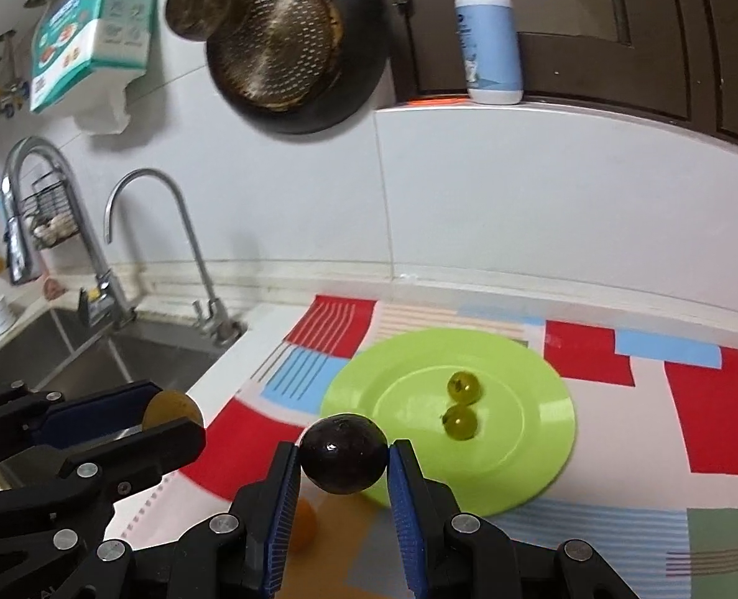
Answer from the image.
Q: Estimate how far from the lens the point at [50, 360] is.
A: About 529 millimetres from the camera.
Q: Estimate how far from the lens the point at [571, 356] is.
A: About 361 millimetres from the camera.
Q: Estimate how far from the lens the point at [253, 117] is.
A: About 395 millimetres from the camera.
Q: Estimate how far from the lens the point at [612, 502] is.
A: About 215 millimetres from the camera.
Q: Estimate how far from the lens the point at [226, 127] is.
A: About 441 millimetres from the camera.
